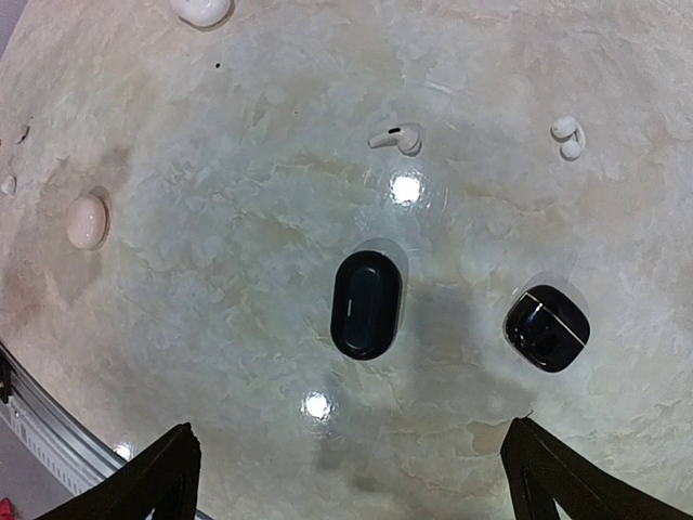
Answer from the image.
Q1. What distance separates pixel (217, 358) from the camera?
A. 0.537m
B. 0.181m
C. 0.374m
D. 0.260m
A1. D. 0.260m

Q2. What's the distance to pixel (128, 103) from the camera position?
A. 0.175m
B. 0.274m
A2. B. 0.274m

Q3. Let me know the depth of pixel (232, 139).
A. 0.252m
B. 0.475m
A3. A. 0.252m

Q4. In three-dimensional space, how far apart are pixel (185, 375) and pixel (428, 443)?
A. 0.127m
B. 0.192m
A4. B. 0.192m

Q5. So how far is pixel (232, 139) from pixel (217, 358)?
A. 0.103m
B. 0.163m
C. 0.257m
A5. B. 0.163m

